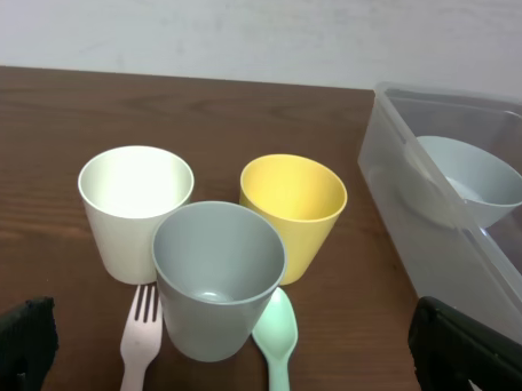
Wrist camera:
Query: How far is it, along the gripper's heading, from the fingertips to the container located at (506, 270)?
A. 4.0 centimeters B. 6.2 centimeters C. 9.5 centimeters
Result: C.
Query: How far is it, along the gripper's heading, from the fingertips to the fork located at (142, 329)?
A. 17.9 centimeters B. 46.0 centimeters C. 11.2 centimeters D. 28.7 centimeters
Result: C.
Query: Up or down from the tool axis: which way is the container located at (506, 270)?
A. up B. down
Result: B.
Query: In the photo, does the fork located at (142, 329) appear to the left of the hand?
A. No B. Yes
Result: B.
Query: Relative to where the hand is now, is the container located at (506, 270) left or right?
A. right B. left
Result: A.
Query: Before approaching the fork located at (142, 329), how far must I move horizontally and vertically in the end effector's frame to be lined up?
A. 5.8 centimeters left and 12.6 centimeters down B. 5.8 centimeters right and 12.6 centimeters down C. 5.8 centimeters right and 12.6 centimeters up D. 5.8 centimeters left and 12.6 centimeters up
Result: A.
